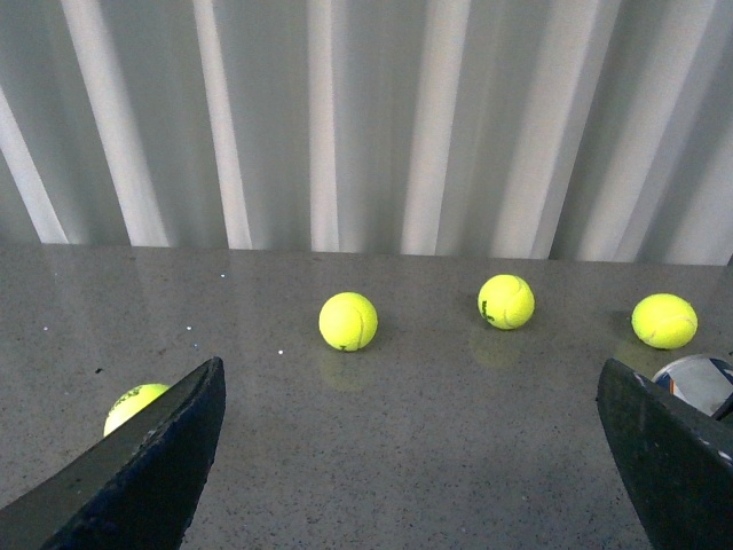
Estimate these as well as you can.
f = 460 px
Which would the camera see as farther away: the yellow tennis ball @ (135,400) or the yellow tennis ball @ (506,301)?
the yellow tennis ball @ (506,301)

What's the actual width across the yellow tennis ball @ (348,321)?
about 65 mm

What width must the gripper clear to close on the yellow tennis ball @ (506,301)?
about 65 mm

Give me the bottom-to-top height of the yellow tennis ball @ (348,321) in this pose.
about 63 mm

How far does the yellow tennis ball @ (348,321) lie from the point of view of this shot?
about 503 mm

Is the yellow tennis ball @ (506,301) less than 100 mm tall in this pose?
yes

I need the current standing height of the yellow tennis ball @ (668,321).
about 61 mm

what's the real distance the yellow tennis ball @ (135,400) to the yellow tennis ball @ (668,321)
about 569 mm

